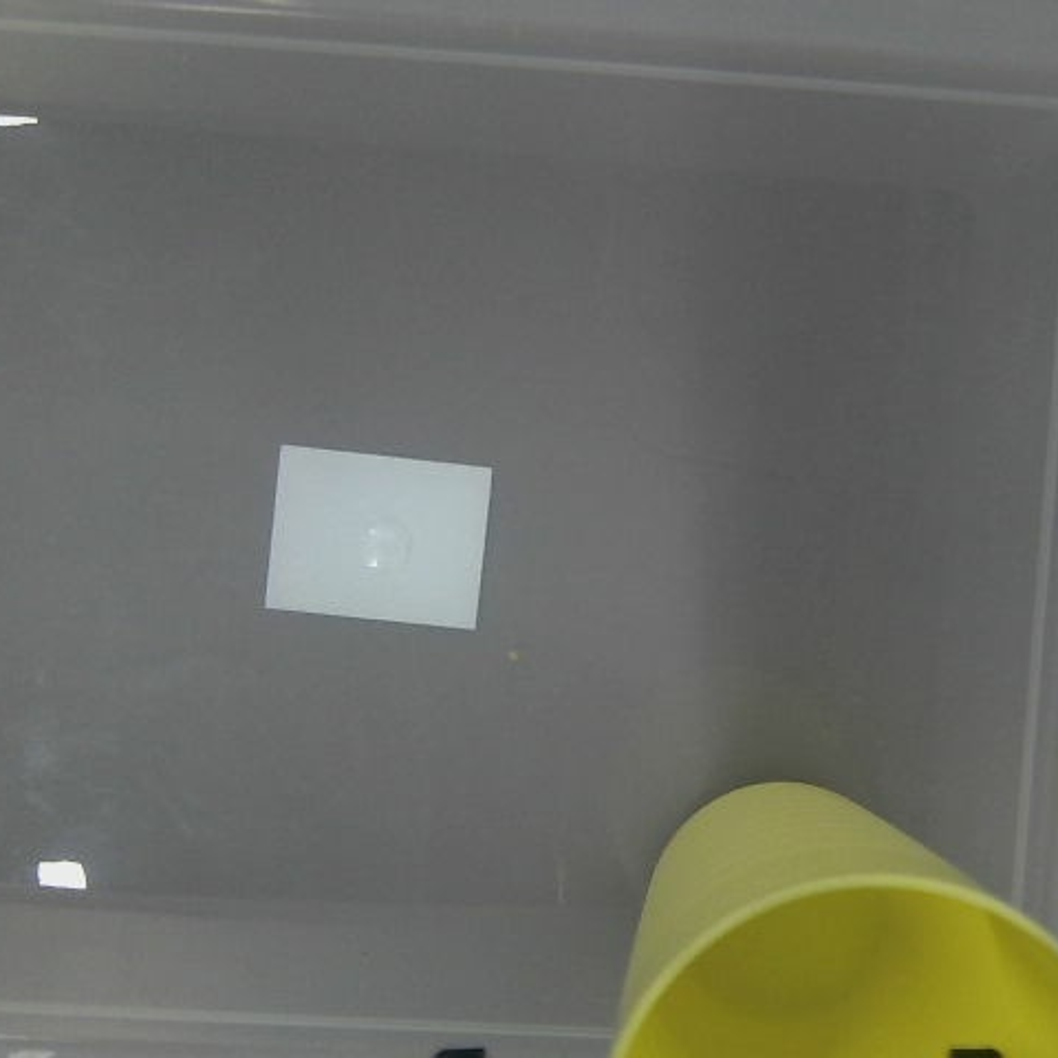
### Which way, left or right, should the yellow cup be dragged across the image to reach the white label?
left

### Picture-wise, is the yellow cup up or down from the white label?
down

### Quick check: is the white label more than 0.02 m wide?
yes

